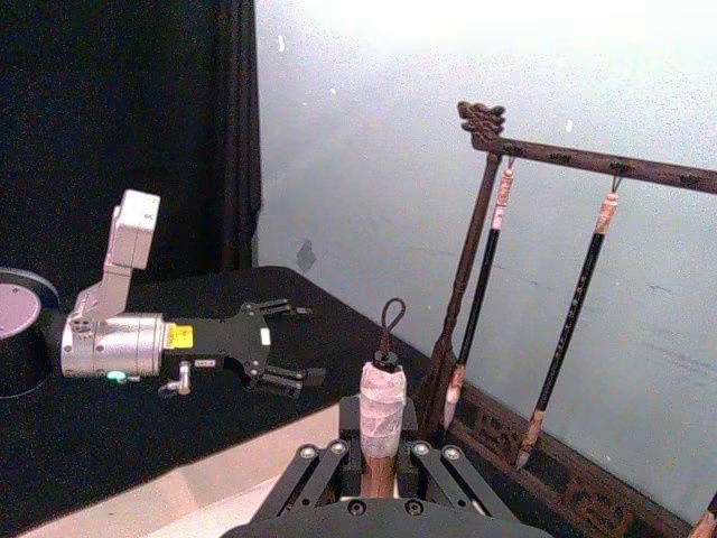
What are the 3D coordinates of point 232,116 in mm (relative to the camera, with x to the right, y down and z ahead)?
(-265, -330, 945)

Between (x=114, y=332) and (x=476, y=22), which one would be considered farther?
(x=476, y=22)

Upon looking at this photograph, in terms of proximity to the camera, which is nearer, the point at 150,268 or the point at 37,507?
the point at 37,507

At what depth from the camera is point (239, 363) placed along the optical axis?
1.329ft

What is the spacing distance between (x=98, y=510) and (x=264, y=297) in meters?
0.481

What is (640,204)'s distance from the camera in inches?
17.31

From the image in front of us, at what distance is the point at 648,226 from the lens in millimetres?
438

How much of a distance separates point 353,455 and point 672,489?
49.3cm

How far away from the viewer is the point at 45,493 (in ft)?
1.296

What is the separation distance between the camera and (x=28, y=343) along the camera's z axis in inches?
13.52

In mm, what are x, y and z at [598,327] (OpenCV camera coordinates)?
(272, 65, 490)

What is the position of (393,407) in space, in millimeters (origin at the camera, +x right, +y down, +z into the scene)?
(11, 41, 132)

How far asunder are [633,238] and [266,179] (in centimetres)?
76.2

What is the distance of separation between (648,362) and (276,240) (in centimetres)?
76.1

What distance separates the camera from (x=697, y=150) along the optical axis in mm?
398

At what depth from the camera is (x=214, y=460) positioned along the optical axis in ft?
1.485

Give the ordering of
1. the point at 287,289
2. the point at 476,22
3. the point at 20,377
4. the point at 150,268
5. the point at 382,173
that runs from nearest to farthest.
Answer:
the point at 20,377
the point at 476,22
the point at 382,173
the point at 287,289
the point at 150,268

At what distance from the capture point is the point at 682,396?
43.7 cm

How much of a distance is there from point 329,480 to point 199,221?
3.155 ft

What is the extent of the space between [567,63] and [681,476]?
44.9 cm

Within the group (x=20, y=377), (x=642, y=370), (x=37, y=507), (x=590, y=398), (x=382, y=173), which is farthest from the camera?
(x=382, y=173)

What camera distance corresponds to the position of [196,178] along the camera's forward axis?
3.169 feet

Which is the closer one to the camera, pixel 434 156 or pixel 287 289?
pixel 434 156
